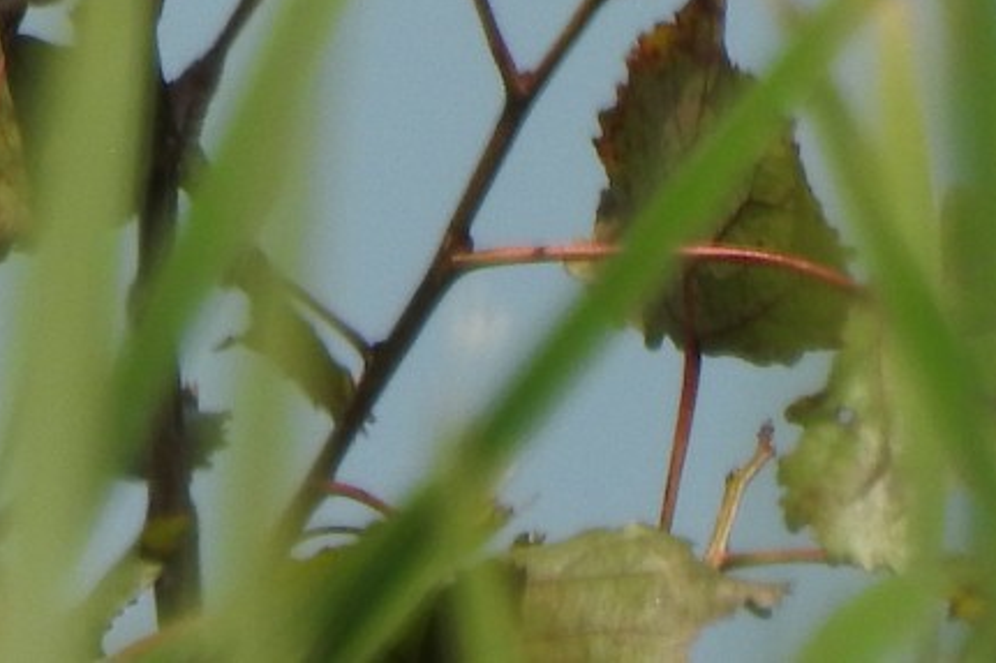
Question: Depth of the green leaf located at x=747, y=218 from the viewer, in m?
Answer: About 0.819 metres.

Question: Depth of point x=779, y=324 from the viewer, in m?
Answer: About 0.812 metres.

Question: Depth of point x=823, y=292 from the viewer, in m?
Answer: About 0.808 metres.

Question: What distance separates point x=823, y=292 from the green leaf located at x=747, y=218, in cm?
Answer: 1.8 centimetres or so.

